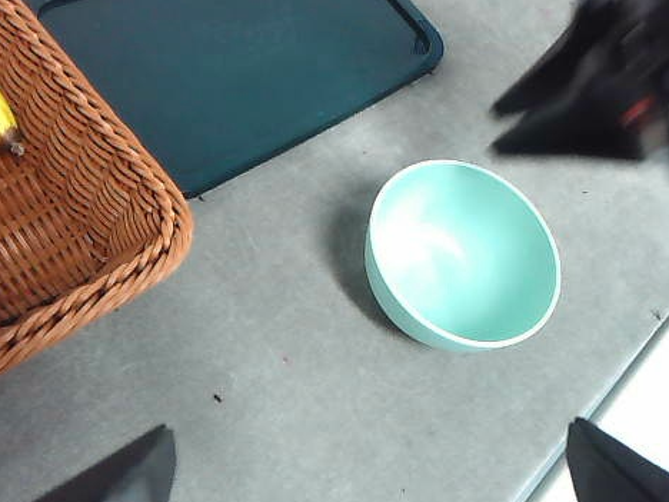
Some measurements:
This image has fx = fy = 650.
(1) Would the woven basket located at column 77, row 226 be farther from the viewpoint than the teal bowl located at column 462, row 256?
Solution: no
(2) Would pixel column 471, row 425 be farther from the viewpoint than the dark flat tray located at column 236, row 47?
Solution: no
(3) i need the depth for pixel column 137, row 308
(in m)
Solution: Roughly 0.355 meters.
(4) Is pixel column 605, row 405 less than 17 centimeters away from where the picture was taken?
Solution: no
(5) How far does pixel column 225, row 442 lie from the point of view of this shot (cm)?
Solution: Roughly 33.5 centimeters from the viewpoint.
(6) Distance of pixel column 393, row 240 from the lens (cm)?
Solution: Roughly 42.5 centimeters from the viewpoint.
